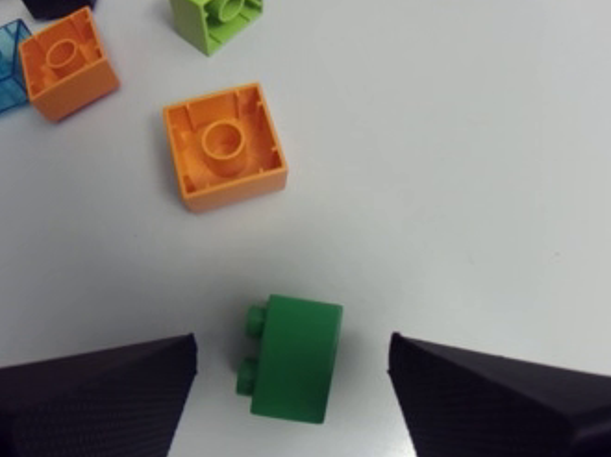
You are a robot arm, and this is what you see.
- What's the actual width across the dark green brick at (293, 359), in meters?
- Close to 0.020 meters.
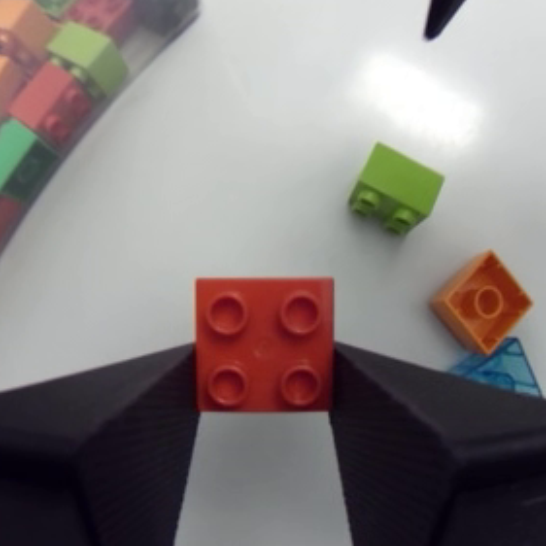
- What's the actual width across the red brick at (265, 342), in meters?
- Close to 0.031 meters.
